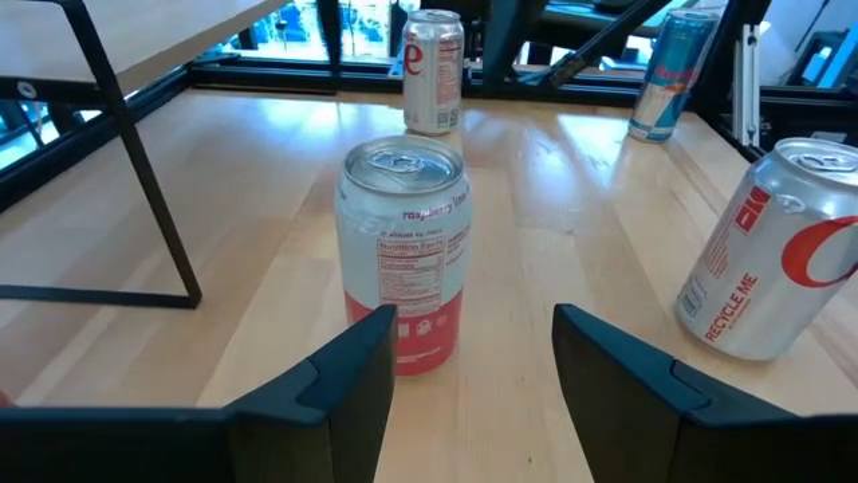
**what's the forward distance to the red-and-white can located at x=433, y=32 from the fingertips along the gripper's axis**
The along-axis distance from the fingertips to the red-and-white can located at x=433, y=32 works out to 15.0 inches.

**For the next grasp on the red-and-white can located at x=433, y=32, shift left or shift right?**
Relative to my fingers, the red-and-white can located at x=433, y=32 is on my left.

